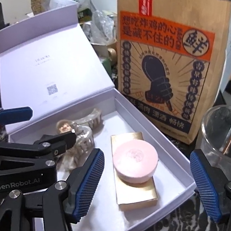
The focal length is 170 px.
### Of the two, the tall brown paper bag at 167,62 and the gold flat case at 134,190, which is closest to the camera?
the gold flat case

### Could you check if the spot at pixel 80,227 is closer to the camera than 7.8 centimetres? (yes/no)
no

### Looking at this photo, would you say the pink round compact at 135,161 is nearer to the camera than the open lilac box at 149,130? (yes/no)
yes

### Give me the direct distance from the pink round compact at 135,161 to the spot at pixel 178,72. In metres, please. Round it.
0.13 metres

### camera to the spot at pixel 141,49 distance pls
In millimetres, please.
228 millimetres

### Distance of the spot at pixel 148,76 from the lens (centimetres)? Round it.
25 centimetres

